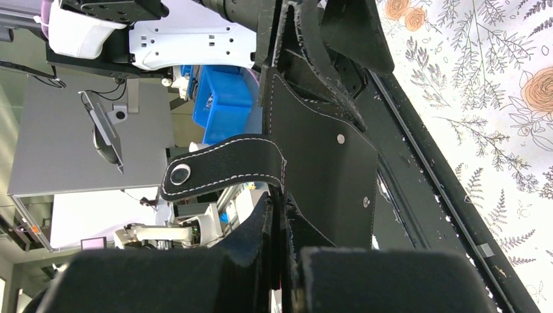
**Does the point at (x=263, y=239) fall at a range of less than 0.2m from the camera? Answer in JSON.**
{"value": true}

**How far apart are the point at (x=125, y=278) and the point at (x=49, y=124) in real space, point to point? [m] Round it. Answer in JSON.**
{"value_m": 2.77}

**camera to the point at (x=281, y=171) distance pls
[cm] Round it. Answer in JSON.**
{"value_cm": 14}

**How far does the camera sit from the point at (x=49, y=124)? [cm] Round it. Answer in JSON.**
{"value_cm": 216}

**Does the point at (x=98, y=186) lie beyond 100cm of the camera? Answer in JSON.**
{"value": true}

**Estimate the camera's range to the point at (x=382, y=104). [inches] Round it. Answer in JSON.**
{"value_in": 16}

